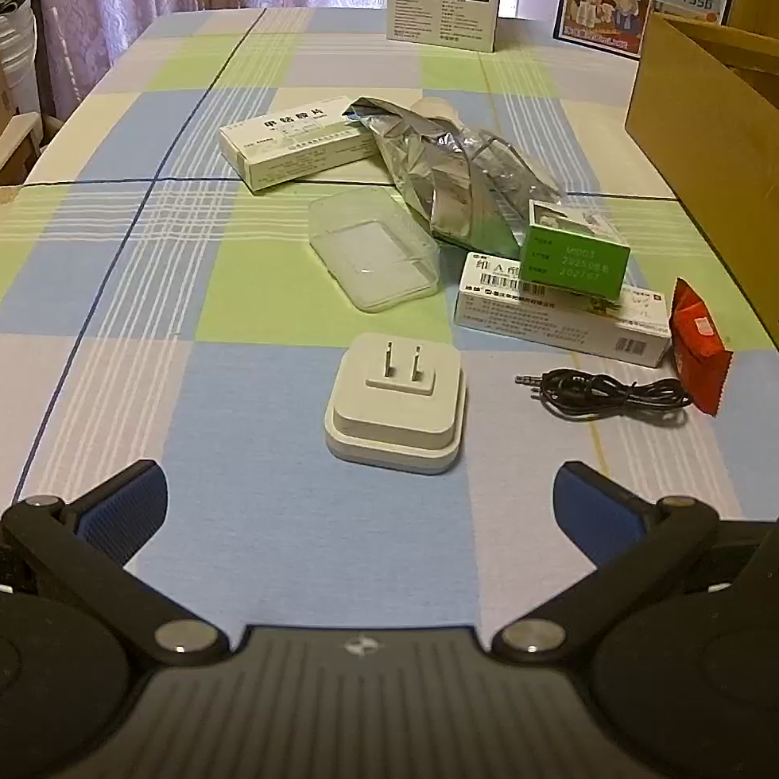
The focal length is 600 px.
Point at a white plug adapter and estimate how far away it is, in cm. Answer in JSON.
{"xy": [396, 408], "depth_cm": 26.5}
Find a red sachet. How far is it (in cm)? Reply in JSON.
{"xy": [698, 345], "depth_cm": 28.5}
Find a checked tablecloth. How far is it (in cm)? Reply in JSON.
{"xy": [118, 309], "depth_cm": 34.4}
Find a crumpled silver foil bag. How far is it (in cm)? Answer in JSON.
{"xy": [436, 166], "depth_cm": 37.2}
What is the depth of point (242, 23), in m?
0.705
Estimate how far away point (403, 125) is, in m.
0.401
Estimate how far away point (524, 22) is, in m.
0.742
